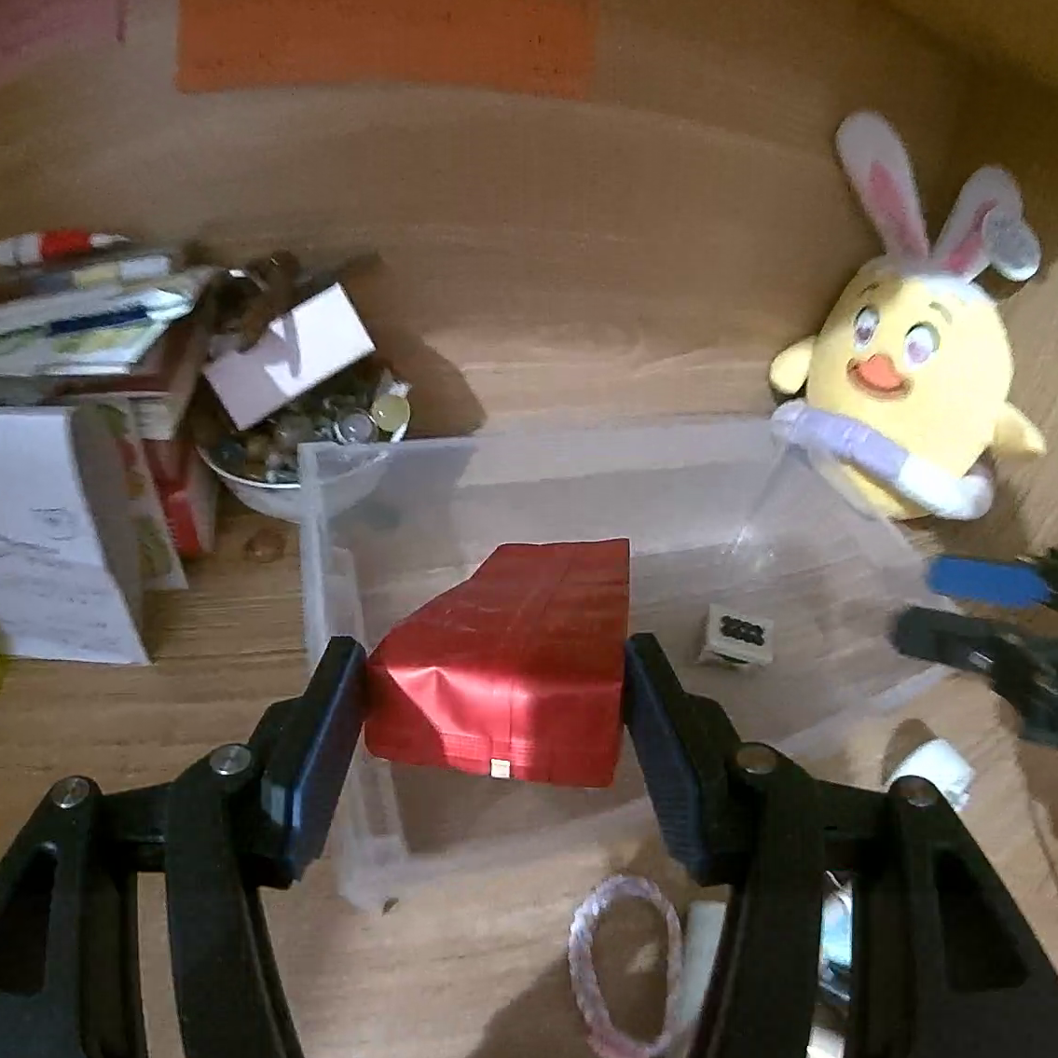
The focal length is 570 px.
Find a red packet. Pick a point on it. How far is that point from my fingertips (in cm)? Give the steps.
Where the fingertips would meet: pixel (493, 654), depth ≈ 13.1 cm
Red packet: pixel (502, 677), depth ≈ 9.7 cm
Ahead = object depth - fingertip depth = 9.7 - 13.1 = -3.4 cm
Right of the fingertips ≈ 0.2 cm
Down from the fingertips ≈ -0.5 cm
Total distance = sqrt(ahead^2 + right^2 + down^2) = sqrt((-3.4)^2 + 0.2^2 + (-0.5)^2) = 3.4 cm
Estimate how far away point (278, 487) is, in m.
0.23
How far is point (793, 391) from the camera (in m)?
0.38
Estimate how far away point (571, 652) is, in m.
0.10
